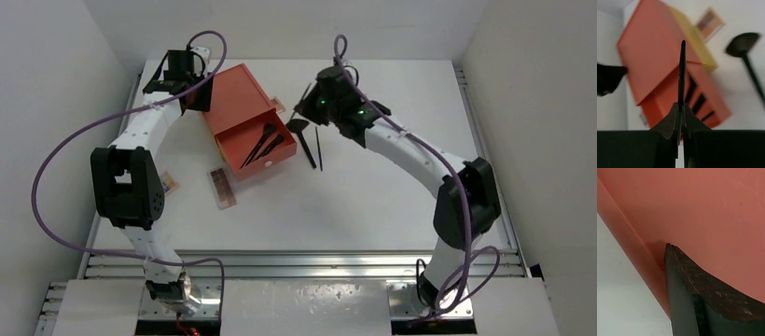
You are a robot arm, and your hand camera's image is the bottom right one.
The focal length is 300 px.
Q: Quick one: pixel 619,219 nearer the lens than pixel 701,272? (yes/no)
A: no
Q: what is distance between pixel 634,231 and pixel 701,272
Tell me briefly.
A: Best guess: 5.6 centimetres.
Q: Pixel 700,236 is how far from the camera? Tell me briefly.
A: It's about 15.2 centimetres away.
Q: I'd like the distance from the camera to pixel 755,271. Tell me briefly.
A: That's 15.7 centimetres.
